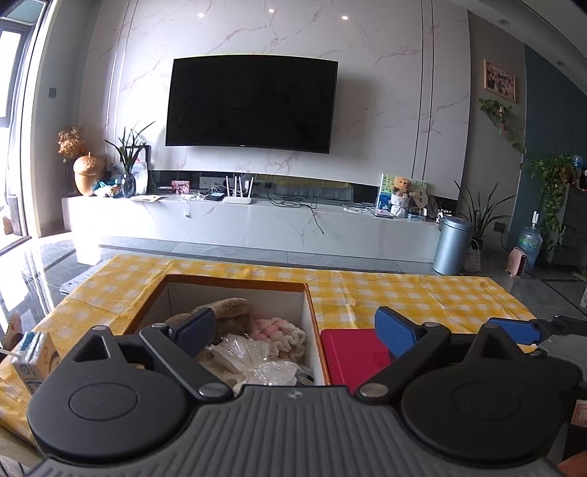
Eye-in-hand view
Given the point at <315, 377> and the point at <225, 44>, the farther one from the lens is the point at <225, 44>.
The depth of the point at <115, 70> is 1.60 m.
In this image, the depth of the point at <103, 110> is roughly 1.72 m.
